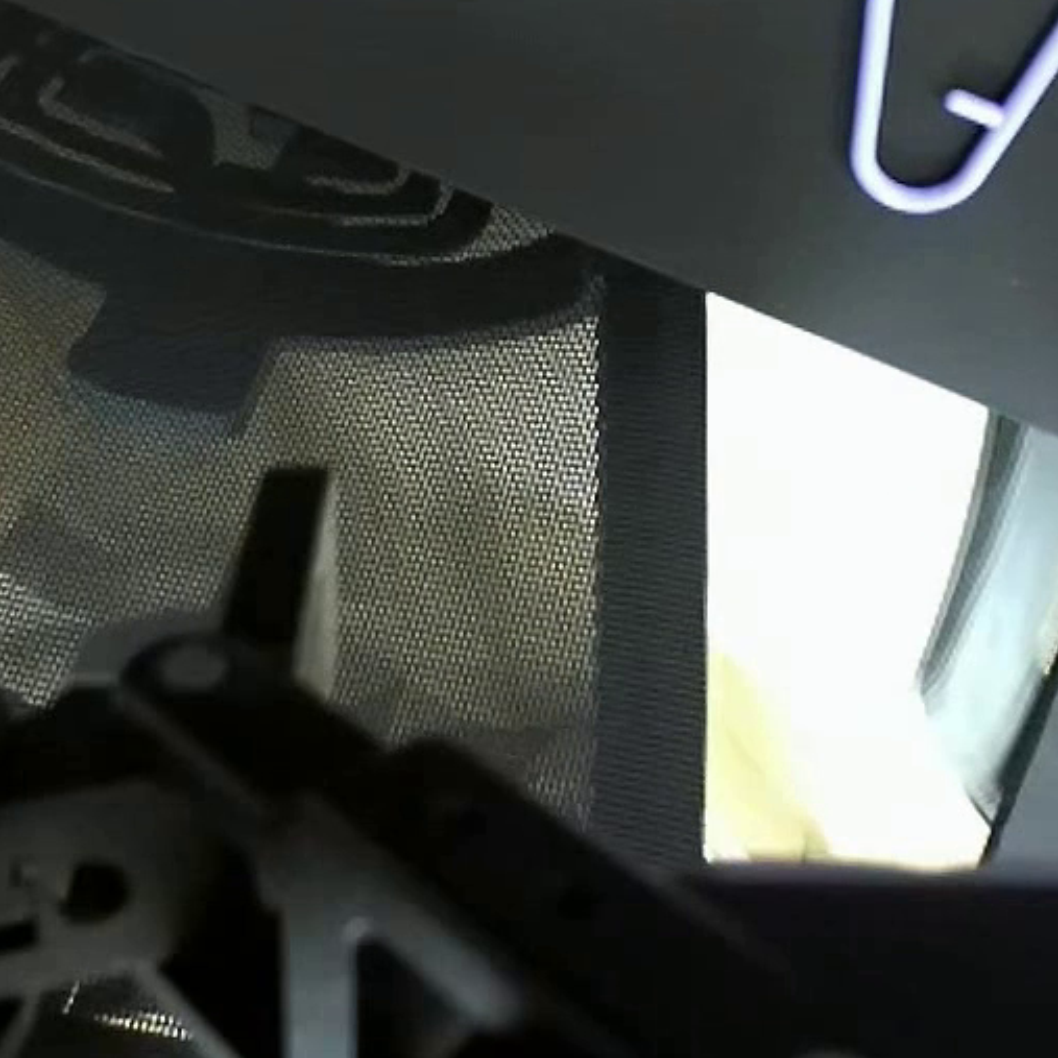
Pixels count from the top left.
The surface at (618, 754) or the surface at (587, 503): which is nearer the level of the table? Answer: The surface at (587, 503)
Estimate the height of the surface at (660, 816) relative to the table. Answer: ~114 mm
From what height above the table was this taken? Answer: ~395 mm
